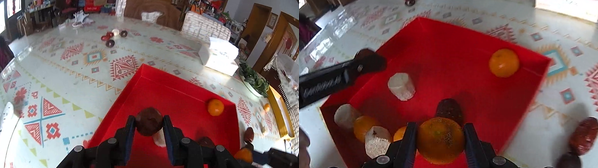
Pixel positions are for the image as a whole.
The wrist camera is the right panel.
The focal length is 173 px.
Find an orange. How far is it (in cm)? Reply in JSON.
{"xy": [440, 140], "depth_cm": 10.4}
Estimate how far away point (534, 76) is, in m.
0.19
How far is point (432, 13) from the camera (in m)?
0.36
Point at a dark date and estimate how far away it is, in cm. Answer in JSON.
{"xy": [449, 110], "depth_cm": 17.5}
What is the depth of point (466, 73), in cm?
22.9
